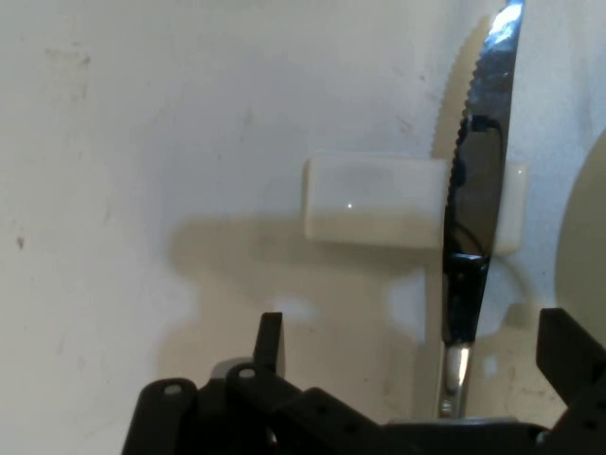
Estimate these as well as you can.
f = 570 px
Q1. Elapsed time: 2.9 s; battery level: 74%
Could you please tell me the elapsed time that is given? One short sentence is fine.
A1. The elapsed time is 2.9 s.

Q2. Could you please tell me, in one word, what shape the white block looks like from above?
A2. Rectangular

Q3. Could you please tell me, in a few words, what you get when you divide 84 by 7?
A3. It is twelve

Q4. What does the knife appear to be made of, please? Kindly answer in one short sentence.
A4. The knife appears to be made of shiny metal.

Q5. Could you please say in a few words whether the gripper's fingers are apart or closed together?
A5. Apart, with a gap between

Q6. the knife at (472, 217) further than 20 in from cam
Return a boolean.
A6. False

